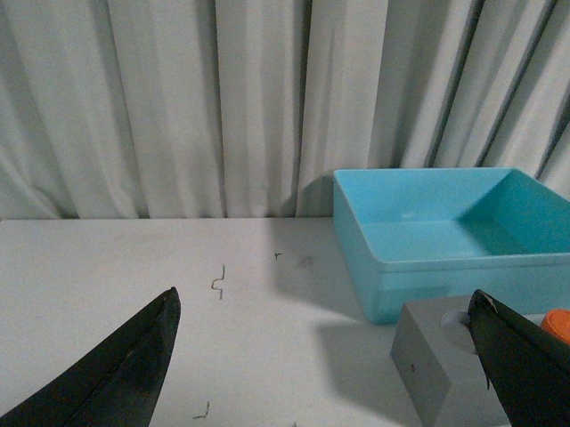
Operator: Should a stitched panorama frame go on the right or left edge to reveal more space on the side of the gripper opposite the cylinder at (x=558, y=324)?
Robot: left
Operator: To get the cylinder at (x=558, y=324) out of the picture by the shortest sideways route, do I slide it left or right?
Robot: right
